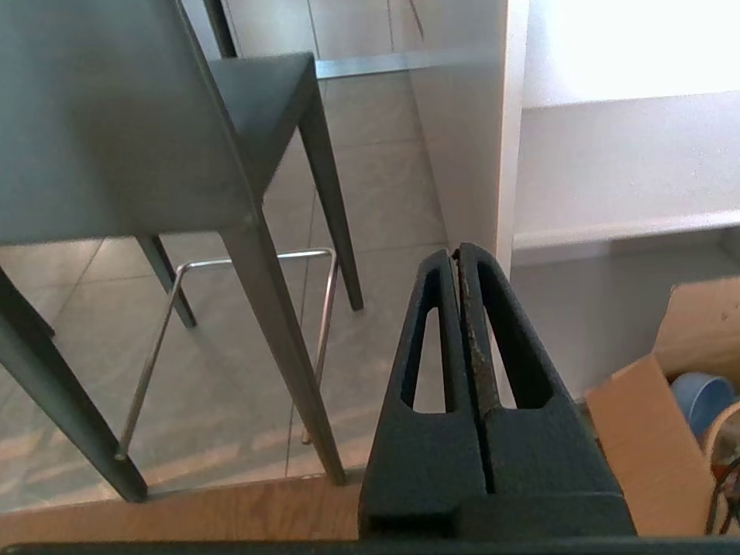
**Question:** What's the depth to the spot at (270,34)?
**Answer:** about 83 inches

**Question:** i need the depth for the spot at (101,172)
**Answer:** about 19 inches

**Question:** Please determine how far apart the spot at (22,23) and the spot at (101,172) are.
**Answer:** about 5 inches

